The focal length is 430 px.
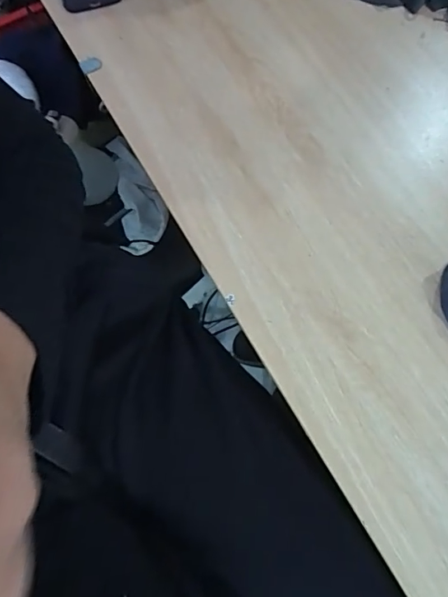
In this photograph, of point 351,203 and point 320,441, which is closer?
point 320,441

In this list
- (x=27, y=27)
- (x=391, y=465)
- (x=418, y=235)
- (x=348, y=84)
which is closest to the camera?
(x=391, y=465)

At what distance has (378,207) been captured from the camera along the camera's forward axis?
0.424 metres

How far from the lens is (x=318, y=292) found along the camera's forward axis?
0.416 m

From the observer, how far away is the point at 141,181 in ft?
2.812

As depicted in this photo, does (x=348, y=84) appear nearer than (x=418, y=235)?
No

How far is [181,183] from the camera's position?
0.470 meters

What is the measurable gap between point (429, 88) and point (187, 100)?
29.0 cm

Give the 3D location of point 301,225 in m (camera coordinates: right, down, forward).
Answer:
(0.081, -0.076, 0.434)

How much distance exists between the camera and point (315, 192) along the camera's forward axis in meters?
0.440

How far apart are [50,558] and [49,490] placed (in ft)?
0.162

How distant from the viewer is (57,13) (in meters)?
0.550

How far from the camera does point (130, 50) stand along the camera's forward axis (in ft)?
1.724

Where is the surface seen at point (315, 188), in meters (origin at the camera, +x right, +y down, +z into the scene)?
(0.099, -0.118, 0.441)

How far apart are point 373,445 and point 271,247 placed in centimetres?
20.0

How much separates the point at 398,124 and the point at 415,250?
6.19 inches

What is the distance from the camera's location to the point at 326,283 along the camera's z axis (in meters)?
0.417

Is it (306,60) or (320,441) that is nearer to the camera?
(320,441)

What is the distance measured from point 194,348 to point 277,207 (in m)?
0.162

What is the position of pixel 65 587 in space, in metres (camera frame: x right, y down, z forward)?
(-0.119, 0.224, 0.416)

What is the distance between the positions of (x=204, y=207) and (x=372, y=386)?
0.242 metres

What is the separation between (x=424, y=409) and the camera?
377 millimetres

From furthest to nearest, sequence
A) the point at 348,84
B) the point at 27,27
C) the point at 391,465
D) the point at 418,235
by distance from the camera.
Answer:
the point at 27,27, the point at 348,84, the point at 418,235, the point at 391,465
